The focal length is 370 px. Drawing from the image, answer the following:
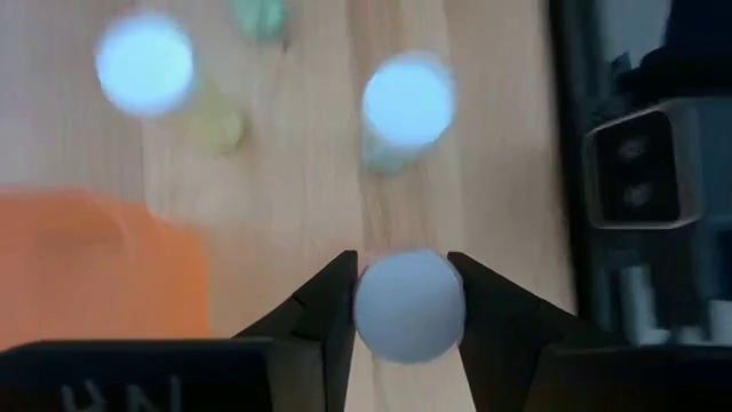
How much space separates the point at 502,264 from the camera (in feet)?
0.563

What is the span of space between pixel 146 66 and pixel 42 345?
0.091 meters

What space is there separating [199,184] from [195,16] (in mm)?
79

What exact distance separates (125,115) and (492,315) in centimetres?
17.4

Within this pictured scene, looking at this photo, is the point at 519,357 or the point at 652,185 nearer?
the point at 519,357

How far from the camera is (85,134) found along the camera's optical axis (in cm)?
16.3

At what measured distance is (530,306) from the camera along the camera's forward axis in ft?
0.233

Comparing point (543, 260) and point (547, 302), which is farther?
point (543, 260)

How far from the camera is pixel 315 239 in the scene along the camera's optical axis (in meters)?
0.166

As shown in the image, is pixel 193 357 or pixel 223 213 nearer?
pixel 193 357

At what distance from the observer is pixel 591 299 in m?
0.171

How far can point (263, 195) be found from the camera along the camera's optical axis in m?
0.166

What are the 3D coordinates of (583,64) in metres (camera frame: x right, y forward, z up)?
(0.104, 0.178, 0.071)

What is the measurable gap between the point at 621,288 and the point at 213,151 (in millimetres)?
196

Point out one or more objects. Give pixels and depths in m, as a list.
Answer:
- bottle (411, 306): 0.085 m

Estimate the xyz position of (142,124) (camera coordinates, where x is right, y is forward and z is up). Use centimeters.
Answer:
(-10.2, 16.5, 3.9)

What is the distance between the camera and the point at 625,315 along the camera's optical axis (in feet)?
0.553

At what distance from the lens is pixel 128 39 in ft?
0.345
